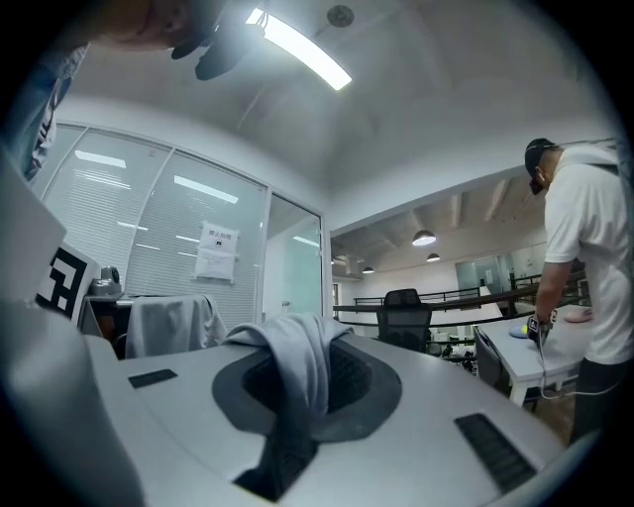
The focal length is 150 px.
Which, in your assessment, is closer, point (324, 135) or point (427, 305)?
point (427, 305)

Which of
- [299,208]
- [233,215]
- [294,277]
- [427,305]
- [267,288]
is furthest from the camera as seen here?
[299,208]

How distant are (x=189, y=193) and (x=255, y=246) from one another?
784mm

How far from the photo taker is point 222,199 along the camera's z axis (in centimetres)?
124.5

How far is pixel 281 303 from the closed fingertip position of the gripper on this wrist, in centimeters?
159.7

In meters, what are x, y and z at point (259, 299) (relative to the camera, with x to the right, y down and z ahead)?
(-0.523, 0.414, 1.324)

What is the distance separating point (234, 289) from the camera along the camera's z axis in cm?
119.1

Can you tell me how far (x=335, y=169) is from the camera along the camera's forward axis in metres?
2.549

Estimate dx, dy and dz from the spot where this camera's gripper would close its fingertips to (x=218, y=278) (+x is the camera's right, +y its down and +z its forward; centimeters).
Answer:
(-79.5, 14.1, 100.6)

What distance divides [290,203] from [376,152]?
1.558 metres

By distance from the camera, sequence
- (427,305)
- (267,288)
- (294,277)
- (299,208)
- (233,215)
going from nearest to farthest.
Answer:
(427,305) → (233,215) → (267,288) → (294,277) → (299,208)

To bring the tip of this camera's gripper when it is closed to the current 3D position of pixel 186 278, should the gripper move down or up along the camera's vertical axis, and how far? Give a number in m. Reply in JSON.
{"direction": "down", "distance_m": 0.127}

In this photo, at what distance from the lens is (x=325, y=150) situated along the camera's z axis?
2.419m

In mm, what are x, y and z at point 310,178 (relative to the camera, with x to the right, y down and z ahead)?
(-69, -1230, 2234)

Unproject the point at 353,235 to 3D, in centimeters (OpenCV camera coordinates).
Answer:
(155.4, -82.6, 592.7)

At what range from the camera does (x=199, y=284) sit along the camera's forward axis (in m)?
1.003

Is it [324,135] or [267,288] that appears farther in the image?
[324,135]

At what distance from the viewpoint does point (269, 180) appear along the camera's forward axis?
167.6cm

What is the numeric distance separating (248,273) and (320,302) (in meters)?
1.070

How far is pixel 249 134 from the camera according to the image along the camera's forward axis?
156.2cm

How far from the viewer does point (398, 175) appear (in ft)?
5.439

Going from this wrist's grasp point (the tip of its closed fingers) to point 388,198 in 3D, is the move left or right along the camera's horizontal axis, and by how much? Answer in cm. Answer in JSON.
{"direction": "right", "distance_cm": 94.8}

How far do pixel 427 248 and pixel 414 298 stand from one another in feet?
19.794

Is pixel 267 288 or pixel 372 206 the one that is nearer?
pixel 267 288

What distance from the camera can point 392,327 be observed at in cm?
128.7

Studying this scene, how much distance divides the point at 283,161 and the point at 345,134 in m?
1.215

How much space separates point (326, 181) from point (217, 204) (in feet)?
6.358
